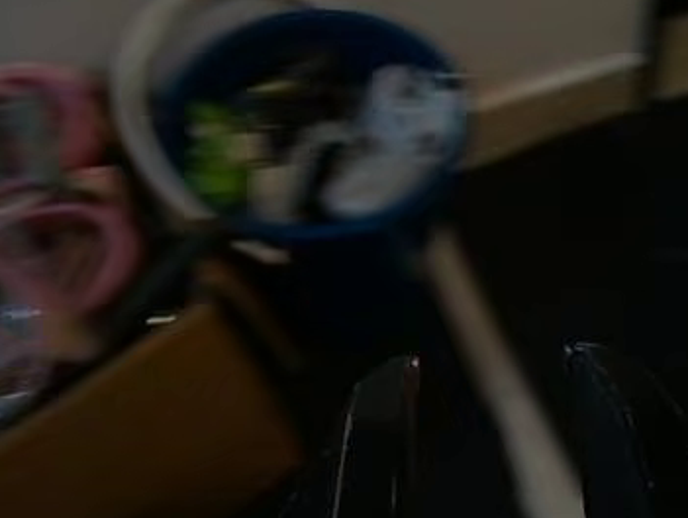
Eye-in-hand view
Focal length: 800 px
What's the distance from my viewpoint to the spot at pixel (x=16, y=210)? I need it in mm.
675 mm
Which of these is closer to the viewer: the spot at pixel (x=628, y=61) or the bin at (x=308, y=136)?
The bin at (x=308, y=136)
